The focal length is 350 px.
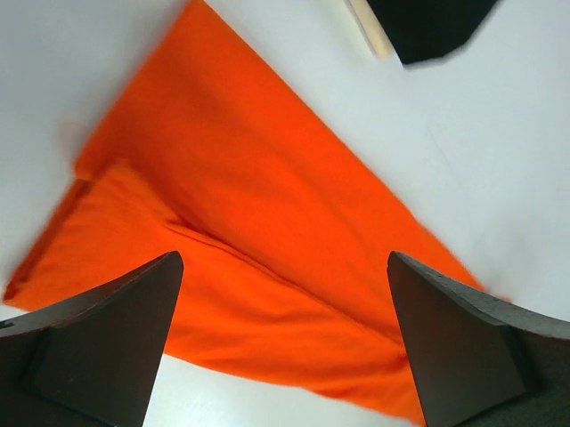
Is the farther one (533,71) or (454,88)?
(533,71)

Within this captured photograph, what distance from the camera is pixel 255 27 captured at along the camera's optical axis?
0.218m

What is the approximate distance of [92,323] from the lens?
8.2 centimetres

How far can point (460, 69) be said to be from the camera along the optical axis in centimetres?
31.5

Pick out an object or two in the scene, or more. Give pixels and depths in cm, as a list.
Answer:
- cream t-shirt (367,31): 25.0 cm

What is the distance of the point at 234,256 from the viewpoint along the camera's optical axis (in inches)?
10.37

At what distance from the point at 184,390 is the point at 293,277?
0.423 ft

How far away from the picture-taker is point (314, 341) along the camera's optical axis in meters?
0.335

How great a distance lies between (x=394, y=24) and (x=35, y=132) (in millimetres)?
226

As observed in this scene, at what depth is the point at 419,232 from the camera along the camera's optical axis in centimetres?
35.9

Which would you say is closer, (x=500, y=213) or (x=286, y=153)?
(x=286, y=153)

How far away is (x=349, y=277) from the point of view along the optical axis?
0.330m

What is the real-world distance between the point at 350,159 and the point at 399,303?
172 mm

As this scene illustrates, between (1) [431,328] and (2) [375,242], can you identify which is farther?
(2) [375,242]

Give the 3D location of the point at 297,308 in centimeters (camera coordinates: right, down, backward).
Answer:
(0.9, 7.9, -31.0)

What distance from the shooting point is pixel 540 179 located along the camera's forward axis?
17.65 inches

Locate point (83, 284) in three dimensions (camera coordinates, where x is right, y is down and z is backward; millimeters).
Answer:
(-128, 41, -218)

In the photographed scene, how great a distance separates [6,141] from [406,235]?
32.0 centimetres
